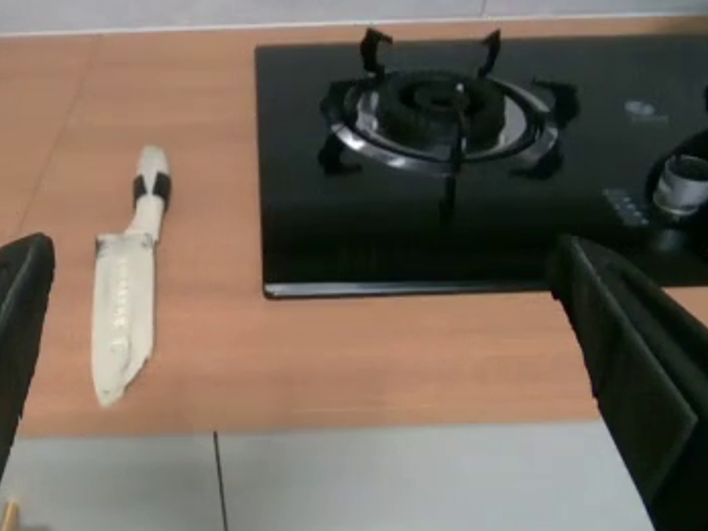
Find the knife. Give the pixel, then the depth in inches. x=129, y=289, 18 inches
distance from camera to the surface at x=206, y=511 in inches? Approximately 20 inches.
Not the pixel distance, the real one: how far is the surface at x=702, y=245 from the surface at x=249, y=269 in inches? It's about 14 inches.
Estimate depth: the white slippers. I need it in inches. I don't see any white slippers in this image.
